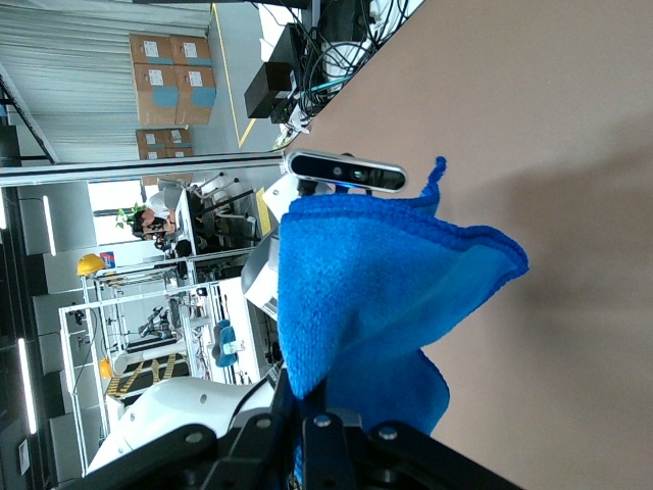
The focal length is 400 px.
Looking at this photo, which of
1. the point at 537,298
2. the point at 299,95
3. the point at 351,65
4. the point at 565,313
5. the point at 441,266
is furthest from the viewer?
the point at 299,95

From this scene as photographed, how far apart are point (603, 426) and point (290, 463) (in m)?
0.516

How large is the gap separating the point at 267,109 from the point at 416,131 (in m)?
0.607

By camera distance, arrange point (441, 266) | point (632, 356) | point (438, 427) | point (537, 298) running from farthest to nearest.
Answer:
point (438, 427), point (537, 298), point (632, 356), point (441, 266)

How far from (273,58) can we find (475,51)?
728 millimetres

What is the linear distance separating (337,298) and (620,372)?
18.64 inches

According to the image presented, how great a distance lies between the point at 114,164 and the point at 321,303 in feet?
3.951

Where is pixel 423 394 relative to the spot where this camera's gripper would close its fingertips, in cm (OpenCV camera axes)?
(5.4, 0.8, 1.7)

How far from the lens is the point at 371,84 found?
32.19 inches

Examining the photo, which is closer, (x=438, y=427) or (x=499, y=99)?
(x=499, y=99)

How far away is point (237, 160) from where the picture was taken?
126.2 centimetres

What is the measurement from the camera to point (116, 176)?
1148 millimetres

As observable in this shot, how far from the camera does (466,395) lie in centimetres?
67.9

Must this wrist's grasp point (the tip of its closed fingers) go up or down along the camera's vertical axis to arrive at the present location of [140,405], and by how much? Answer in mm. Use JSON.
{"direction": "down", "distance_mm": 134}

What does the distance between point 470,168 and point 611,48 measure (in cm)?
22.9

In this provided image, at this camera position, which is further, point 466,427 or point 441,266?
point 466,427

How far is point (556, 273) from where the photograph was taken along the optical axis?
1.665 feet

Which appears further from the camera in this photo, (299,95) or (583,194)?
(299,95)

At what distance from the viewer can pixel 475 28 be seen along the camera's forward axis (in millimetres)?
568

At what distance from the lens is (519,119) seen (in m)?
0.525

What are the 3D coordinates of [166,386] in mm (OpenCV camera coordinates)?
(-204, 176, 494)

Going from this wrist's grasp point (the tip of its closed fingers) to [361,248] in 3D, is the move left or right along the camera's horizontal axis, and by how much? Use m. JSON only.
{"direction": "right", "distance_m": 0.023}

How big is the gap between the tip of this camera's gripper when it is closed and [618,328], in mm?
448

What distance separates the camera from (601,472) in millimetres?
487

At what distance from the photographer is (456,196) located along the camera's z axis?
25.43 inches

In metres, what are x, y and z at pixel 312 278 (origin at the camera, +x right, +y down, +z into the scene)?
(-0.006, 0.012, 0.146)

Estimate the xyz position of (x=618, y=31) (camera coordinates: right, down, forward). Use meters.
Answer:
(0.304, -0.226, 0.412)
